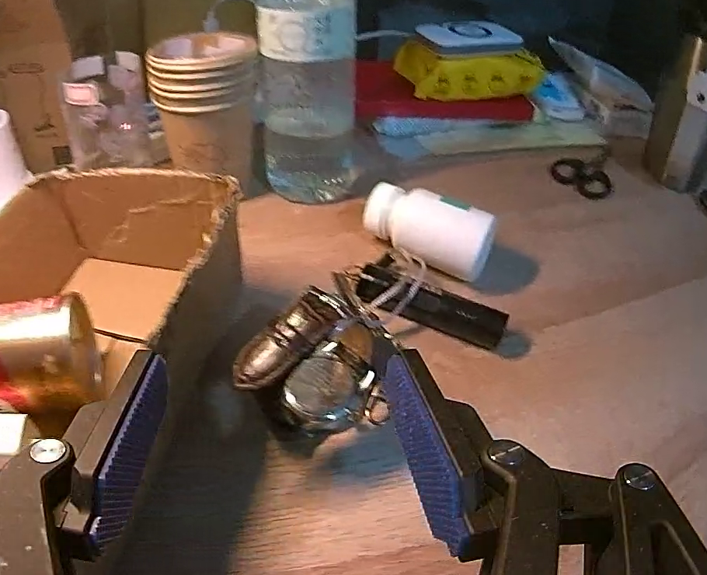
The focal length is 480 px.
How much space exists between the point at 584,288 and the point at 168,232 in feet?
0.860

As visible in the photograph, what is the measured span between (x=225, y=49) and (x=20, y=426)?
270 millimetres

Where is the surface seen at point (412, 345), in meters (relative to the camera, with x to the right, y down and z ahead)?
(0.032, 0.031, 0.254)

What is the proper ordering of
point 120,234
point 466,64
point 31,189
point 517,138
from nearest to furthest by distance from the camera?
point 31,189
point 120,234
point 466,64
point 517,138

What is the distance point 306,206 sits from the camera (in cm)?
33.9

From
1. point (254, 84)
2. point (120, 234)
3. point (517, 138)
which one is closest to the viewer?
point (120, 234)

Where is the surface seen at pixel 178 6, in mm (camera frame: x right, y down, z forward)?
(-158, -263, 372)

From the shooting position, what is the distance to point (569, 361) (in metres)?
0.250

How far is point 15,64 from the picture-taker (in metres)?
0.269

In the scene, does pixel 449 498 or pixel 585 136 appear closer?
pixel 449 498

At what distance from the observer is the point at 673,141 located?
35.5 cm

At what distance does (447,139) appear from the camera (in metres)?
0.421

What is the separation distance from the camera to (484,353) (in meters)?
0.253

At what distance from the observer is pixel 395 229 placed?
28.5cm

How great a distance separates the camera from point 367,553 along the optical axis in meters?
0.173

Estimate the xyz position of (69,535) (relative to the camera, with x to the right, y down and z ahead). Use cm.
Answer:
(-4.3, 4.2, 5.9)

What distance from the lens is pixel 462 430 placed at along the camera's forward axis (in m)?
0.093

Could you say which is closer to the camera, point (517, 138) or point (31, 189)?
point (31, 189)

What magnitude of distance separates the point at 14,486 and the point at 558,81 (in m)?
0.569

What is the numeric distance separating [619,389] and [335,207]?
22.6cm

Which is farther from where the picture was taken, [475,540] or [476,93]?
[476,93]

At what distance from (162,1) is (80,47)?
11.3 cm

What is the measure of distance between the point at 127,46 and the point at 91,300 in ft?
0.975
